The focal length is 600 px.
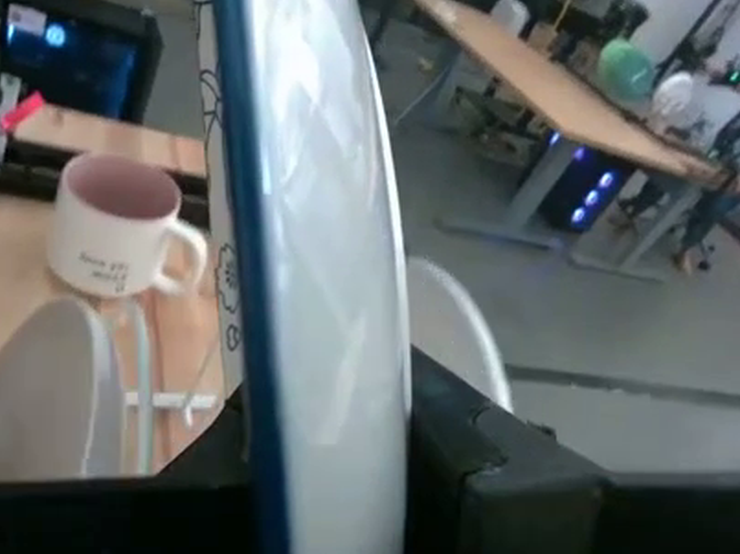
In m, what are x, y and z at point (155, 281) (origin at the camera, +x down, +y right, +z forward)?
(0.004, -0.186, 0.502)

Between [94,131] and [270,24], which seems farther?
[94,131]

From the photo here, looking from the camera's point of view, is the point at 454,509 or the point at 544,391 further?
the point at 544,391

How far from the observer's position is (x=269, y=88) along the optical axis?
0.065m

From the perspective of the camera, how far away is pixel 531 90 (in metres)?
2.682

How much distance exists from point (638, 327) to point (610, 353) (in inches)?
16.50

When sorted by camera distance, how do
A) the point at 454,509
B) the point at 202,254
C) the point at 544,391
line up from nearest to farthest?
the point at 454,509
the point at 202,254
the point at 544,391

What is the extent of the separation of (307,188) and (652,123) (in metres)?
3.350

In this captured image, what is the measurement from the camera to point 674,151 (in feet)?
9.517

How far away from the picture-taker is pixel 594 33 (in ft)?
11.990

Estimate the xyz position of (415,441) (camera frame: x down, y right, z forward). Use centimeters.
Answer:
(2.0, 0.5, 7.3)

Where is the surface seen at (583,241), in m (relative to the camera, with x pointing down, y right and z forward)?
(-0.207, 1.187, 3.521)

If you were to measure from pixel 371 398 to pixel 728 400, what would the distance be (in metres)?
3.210

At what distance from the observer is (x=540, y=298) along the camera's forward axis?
9.253 ft

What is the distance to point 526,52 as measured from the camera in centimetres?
343.9

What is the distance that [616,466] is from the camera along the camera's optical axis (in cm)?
208.6

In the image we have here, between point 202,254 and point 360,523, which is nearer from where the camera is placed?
point 360,523

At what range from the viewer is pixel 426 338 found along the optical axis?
278 millimetres

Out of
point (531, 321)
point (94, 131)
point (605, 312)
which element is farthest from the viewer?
point (605, 312)

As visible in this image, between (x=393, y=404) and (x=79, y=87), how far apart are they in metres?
2.102

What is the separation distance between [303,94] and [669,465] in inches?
98.37

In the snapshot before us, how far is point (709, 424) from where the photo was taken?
259.1 centimetres

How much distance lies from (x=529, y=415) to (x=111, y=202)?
1.839 metres
